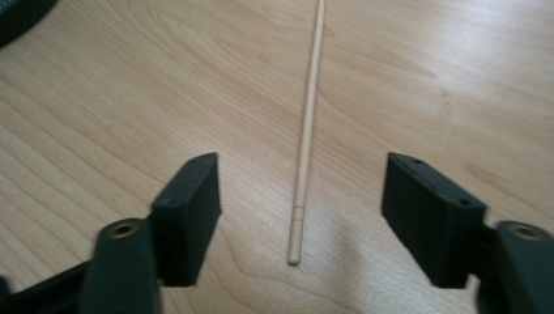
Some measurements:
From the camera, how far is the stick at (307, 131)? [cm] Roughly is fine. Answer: 15 cm
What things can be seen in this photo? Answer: A thin wooden stick, two dark gripper fingers and part of a dark, rounded object in the top left corner are in view.
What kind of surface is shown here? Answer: It is a light brown surface that looks like wood.
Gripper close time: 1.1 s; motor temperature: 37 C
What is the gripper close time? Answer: The gripper close time is 1.1 s.
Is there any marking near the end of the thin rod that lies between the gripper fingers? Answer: Yes, there is a thin line around it near its lower end.
